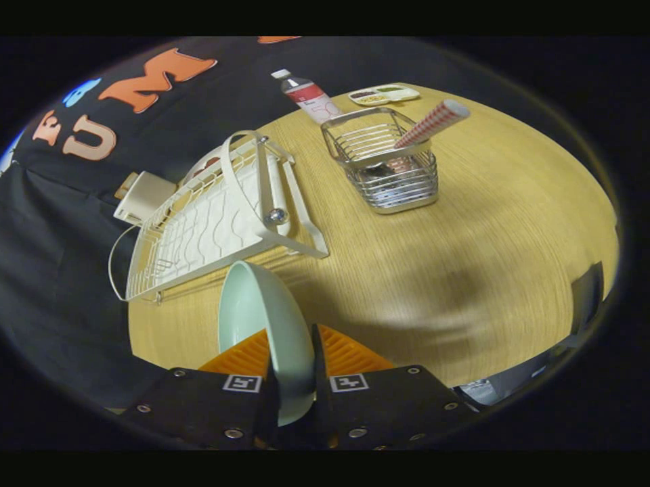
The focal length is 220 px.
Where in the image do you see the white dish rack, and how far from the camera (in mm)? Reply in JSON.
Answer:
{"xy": [209, 216], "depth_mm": 386}

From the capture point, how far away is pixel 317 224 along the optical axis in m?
0.275

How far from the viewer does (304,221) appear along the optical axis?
0.267 m

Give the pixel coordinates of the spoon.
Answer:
(432, 124)

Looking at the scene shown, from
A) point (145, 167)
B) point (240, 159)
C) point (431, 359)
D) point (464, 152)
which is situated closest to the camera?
point (431, 359)

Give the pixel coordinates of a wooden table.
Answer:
[494,223]

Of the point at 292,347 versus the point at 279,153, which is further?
the point at 279,153

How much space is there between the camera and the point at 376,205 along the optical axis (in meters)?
0.230

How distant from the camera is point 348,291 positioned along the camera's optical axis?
222mm

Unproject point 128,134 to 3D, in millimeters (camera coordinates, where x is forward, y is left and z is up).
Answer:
(441, 650, 460)

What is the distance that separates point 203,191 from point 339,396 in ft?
1.780

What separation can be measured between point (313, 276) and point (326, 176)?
0.162 metres

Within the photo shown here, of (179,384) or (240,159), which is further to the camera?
(240,159)

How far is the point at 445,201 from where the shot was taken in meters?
0.208

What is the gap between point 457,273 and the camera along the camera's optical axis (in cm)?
17.7

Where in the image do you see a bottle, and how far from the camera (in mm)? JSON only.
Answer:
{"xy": [311, 97], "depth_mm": 304}

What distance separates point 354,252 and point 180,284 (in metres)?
0.333

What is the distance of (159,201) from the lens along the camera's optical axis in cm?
50.8

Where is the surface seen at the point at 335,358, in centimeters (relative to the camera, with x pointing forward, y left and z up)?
(9.5, -0.7, -6.4)

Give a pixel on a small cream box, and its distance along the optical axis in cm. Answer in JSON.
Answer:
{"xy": [143, 196], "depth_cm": 45.6}

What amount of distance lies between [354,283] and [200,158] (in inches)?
30.45

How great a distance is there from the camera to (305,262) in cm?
25.9

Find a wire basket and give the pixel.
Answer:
(385, 162)
